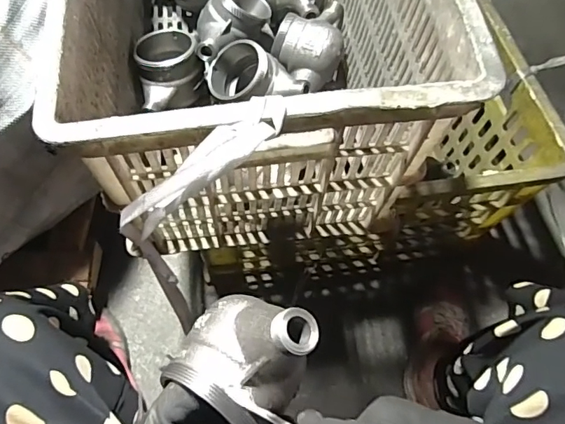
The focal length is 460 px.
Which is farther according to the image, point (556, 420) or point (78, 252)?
point (78, 252)

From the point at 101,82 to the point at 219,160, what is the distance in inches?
7.81

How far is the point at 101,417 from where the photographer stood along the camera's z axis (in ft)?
1.272

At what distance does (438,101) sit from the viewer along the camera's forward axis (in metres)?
0.313

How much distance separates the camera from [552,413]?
0.392 metres

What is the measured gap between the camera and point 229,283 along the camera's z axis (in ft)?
2.731

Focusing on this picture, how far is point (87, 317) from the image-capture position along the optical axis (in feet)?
2.049

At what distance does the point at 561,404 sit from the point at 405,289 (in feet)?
1.553

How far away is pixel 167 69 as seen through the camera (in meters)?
0.527

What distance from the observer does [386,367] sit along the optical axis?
0.814m

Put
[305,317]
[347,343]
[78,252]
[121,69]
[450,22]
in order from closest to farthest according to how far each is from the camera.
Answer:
[305,317]
[450,22]
[121,69]
[78,252]
[347,343]

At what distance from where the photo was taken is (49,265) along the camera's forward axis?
0.713 meters

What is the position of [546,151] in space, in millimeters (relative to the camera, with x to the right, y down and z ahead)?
(349, -87, 653)

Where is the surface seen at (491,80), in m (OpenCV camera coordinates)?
(0.138, -0.090, 0.316)

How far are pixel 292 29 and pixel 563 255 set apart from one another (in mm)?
681

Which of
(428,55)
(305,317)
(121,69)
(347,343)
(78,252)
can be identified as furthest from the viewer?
(347,343)

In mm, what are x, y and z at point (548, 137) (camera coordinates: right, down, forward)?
(350, -105, 647)

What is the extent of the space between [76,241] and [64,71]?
1.640ft

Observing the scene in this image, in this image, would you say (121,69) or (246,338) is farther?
(121,69)

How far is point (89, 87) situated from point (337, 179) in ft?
0.774

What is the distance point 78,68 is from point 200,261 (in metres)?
0.544

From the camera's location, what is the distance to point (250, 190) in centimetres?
42.8

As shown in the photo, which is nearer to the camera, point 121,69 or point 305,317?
point 305,317
